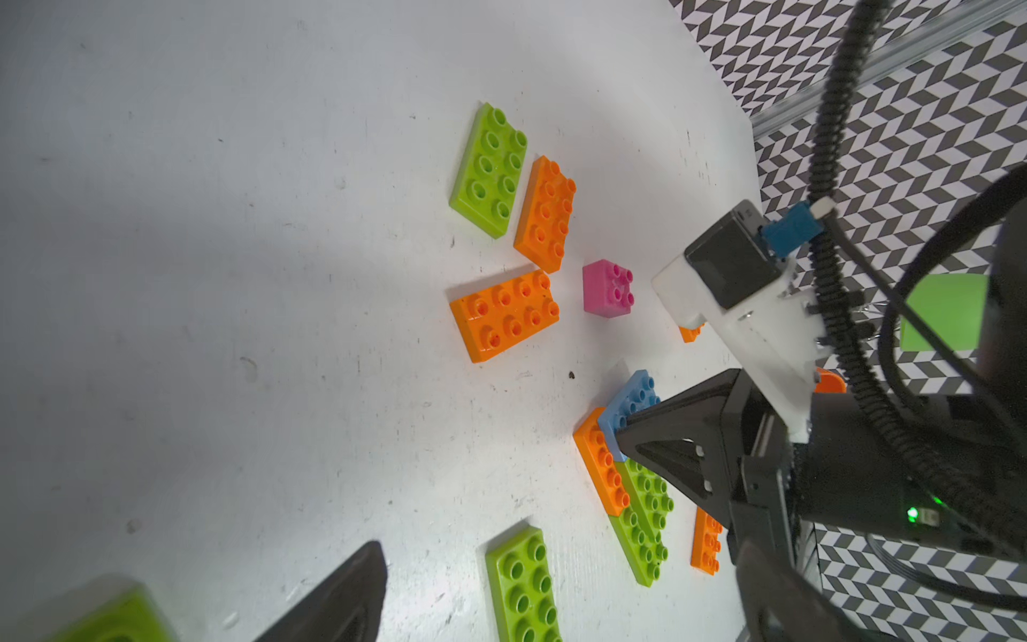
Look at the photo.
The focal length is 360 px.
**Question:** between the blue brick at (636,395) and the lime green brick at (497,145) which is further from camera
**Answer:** Farther: the blue brick

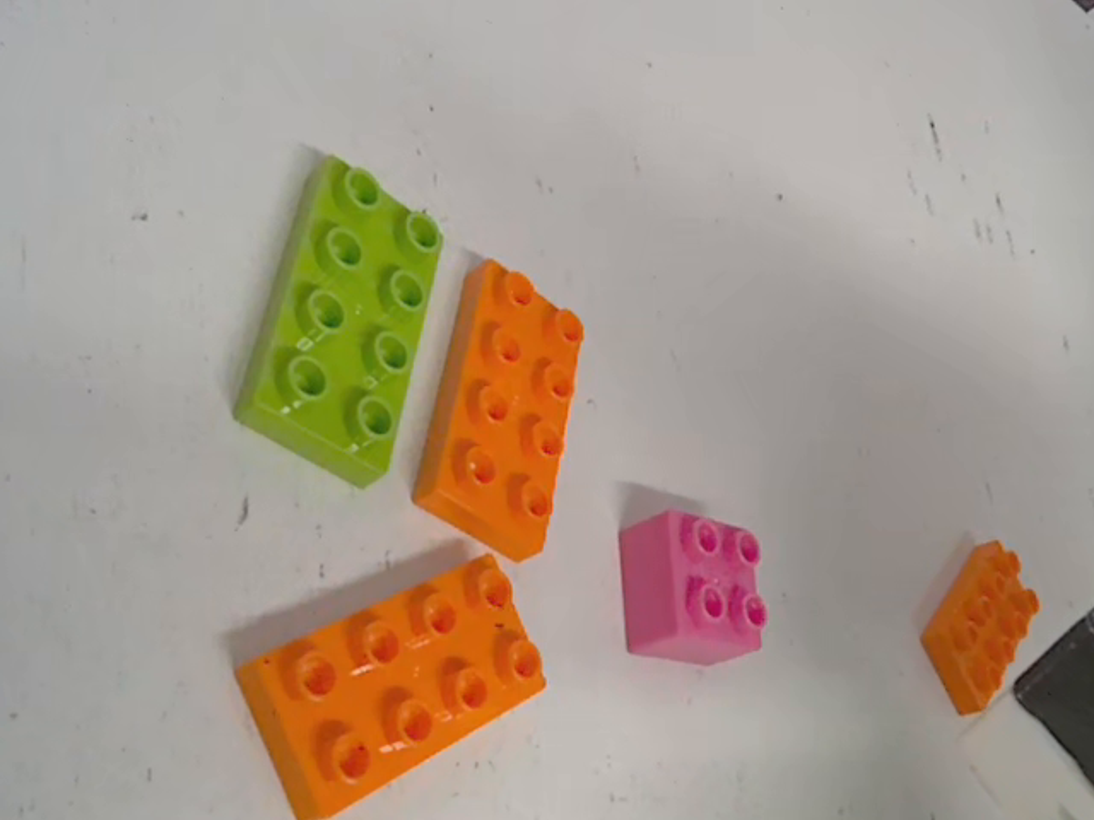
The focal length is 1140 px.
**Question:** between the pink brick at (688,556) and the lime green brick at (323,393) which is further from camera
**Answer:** Farther: the pink brick

